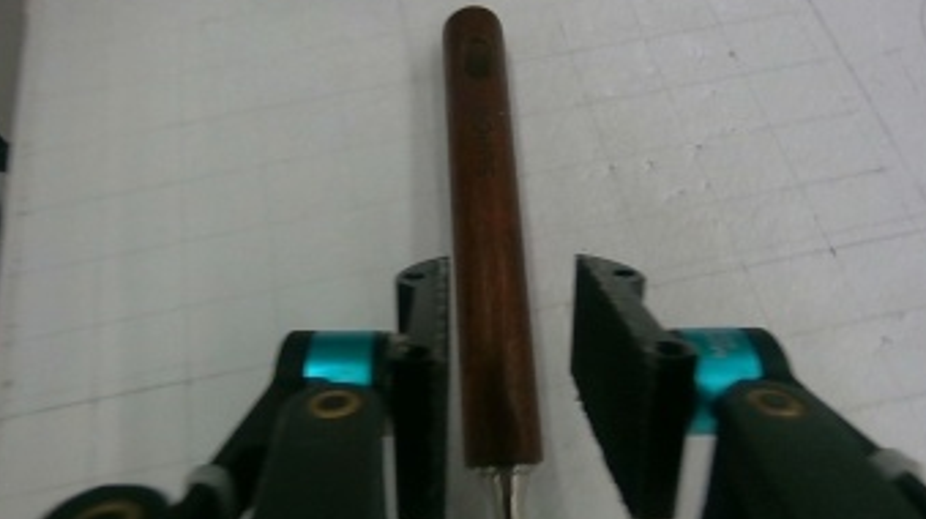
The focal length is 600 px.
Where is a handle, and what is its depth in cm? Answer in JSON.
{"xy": [498, 397], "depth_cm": 12.3}
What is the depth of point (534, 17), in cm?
18.6
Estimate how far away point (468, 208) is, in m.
0.144
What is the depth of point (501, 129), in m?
0.154
